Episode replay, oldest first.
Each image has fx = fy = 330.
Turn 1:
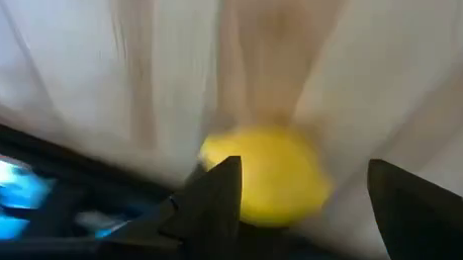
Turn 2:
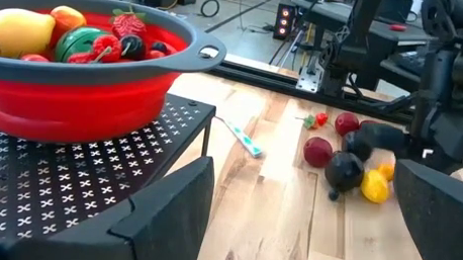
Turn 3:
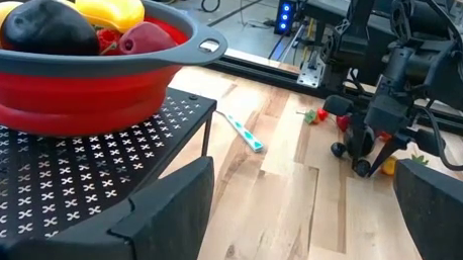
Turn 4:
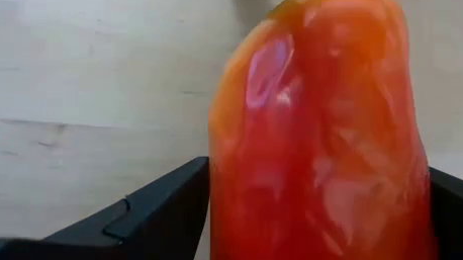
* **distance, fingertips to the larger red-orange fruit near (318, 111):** 4.2 cm
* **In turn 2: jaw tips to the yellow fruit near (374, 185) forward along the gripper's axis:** 31.7 cm
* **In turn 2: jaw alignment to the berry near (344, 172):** right by 8.8 cm, then down by 18.7 cm
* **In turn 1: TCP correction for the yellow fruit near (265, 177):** left by 1.5 cm, then down by 2.0 cm
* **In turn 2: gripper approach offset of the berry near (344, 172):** 32.3 cm
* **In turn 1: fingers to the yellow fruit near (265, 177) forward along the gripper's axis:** 3.0 cm
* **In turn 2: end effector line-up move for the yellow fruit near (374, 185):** right by 13.3 cm, then down by 20.5 cm
